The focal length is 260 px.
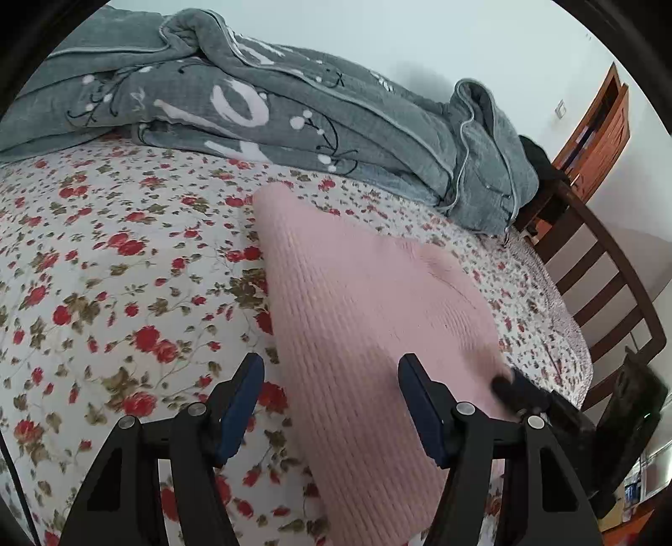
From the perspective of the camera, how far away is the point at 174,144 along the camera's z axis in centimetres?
27.8

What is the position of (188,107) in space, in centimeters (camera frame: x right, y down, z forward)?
(-19.4, -25.0, 24.3)

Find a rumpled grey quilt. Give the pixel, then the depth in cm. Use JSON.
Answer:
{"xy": [252, 109], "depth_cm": 28.7}

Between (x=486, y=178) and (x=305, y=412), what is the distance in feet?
1.95

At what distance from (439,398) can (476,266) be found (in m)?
0.44

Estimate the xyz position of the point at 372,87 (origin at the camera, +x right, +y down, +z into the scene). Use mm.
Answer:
(83, -416, 398)

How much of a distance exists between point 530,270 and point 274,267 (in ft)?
2.42

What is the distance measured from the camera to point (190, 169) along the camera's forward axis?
10.89 inches

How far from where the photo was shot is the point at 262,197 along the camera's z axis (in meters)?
0.24

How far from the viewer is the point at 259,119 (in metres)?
0.30

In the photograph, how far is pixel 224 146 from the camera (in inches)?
12.13

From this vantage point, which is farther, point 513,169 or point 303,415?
point 513,169

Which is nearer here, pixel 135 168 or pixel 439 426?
pixel 439 426

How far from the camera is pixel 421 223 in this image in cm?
44.2

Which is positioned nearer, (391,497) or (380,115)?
(391,497)

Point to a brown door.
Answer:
[601,122]

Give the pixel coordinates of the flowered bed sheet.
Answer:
(105,273)

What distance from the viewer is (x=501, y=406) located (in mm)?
158

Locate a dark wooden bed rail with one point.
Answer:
[613, 289]

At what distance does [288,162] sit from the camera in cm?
36.1

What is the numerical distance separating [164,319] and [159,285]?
1.27 inches

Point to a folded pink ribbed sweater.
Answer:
(357, 303)
